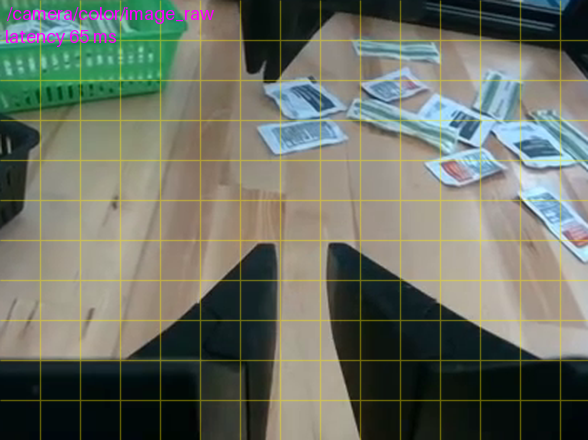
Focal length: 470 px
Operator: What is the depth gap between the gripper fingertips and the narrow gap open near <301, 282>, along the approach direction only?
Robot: 5.1 in
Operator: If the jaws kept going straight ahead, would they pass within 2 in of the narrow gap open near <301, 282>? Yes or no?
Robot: no
